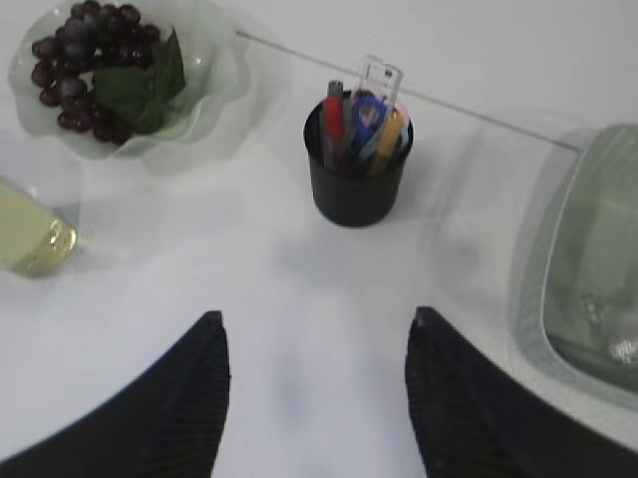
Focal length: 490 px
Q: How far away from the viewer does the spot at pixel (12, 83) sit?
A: ~45.8 cm
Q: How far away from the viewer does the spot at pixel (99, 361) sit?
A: ~41.3 cm
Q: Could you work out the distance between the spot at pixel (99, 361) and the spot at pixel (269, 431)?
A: ~15.5 cm
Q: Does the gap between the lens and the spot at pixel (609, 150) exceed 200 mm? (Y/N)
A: Y
